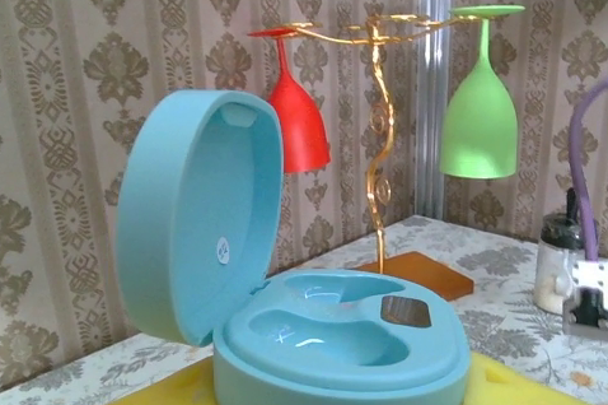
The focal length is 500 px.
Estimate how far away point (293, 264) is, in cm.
76.2
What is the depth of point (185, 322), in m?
0.070
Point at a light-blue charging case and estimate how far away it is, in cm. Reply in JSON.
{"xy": [338, 396], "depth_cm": 5.9}
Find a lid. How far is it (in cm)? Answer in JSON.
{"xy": [200, 190], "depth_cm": 8.1}
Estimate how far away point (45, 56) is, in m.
0.467
